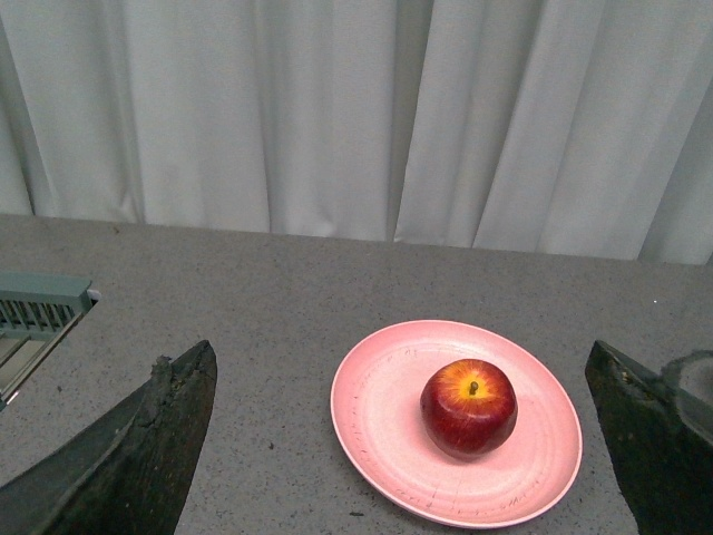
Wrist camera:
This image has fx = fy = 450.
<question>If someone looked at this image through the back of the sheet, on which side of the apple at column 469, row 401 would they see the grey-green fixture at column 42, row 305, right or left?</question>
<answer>Right.</answer>
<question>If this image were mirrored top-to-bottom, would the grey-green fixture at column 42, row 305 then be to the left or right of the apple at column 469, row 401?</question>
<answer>Left.</answer>
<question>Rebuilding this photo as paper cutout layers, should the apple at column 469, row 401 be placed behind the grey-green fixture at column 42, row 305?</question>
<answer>No.</answer>
